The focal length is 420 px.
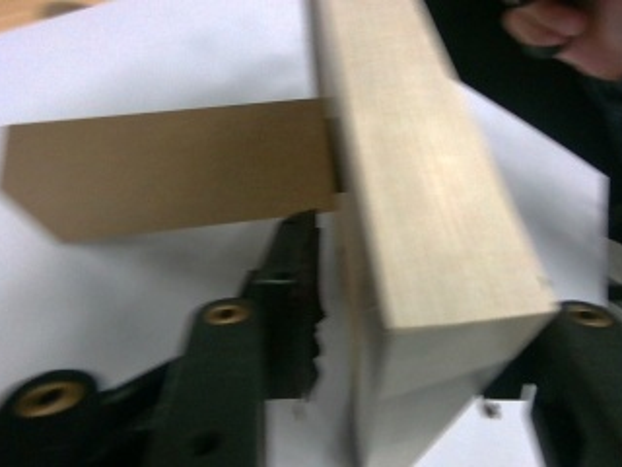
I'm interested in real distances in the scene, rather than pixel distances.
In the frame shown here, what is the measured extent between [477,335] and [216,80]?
342 millimetres

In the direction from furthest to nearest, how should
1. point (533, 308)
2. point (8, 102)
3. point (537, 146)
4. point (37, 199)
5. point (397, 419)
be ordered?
point (537, 146) > point (8, 102) > point (37, 199) > point (397, 419) > point (533, 308)

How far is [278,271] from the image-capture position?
85 millimetres

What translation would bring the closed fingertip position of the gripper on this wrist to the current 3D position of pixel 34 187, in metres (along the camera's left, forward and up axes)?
(0.136, 0.076, 0.027)

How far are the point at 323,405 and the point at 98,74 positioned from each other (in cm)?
27.7

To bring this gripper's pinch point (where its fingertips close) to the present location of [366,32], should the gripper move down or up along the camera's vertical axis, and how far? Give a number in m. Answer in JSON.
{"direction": "up", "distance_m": 0.058}

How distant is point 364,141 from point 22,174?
16.7cm

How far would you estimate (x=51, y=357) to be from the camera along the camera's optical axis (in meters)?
0.200

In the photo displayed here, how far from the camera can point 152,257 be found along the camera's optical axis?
0.245 metres

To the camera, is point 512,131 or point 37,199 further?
point 512,131

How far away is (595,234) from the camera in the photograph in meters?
0.415

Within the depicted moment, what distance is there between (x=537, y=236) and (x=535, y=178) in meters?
0.094

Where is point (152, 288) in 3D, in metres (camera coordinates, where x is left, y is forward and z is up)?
(0.085, 0.234, -0.030)

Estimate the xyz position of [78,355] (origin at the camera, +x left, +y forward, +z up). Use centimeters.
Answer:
(10.8, 20.4, -5.7)

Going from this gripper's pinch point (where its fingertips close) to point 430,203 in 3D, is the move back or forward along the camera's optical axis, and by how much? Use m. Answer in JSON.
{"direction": "back", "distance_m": 0.042}

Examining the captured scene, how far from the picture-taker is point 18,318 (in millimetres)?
206

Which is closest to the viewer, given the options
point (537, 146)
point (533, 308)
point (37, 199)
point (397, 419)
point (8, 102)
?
point (533, 308)

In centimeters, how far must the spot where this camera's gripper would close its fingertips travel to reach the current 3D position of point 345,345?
14.9

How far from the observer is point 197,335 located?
0.069 metres

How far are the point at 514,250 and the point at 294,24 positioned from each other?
0.457 meters

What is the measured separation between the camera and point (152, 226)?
0.199 metres

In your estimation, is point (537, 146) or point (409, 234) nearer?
point (409, 234)

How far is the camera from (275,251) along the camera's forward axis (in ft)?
0.308

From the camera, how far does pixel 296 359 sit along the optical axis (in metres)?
0.082

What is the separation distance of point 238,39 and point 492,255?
0.398 metres

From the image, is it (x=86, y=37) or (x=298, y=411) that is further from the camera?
(x=86, y=37)

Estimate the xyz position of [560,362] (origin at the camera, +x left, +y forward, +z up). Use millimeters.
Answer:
(-38, 62, -20)
